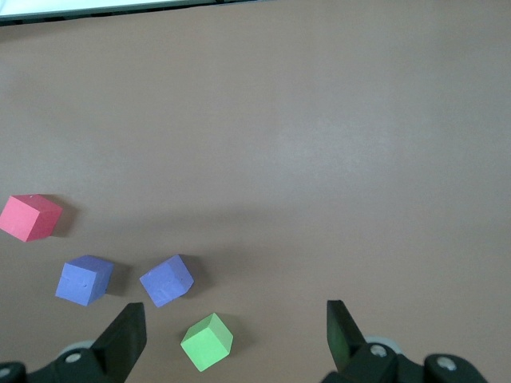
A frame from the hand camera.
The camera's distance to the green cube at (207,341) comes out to 513 millimetres.
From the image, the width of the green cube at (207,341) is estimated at 79 millimetres.
